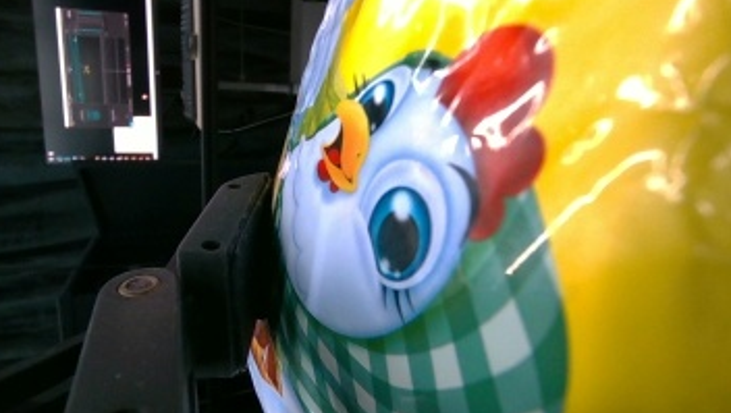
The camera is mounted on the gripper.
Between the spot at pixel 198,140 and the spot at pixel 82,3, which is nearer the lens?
The spot at pixel 82,3.

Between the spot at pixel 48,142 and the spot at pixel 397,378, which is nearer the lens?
The spot at pixel 397,378.

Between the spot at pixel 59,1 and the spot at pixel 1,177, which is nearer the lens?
The spot at pixel 59,1.

